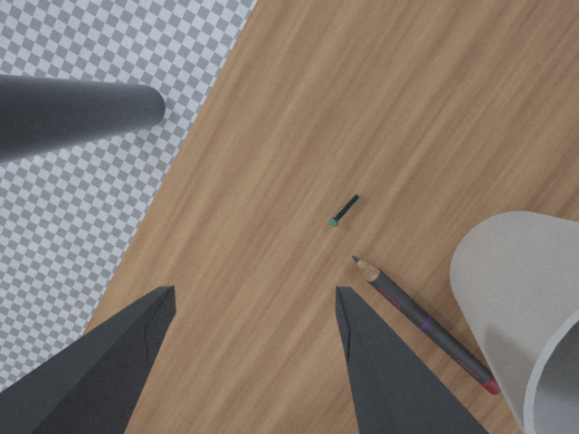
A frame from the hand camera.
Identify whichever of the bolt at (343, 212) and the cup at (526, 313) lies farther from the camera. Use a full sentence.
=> Between the bolt at (343, 212) and the cup at (526, 313), the object deeper in the scene is the bolt.
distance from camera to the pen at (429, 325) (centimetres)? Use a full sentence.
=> Relative to the camera, the pen at (429, 325) sits at a depth of 22.2 cm.
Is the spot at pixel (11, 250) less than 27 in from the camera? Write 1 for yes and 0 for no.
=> 0
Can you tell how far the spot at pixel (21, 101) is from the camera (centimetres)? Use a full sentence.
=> The camera sees the spot at pixel (21, 101) at a depth of 41.2 cm.
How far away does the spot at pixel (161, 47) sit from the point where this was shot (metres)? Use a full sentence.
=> The depth of the spot at pixel (161, 47) is 0.867 m.
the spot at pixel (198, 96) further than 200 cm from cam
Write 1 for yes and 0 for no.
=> 0
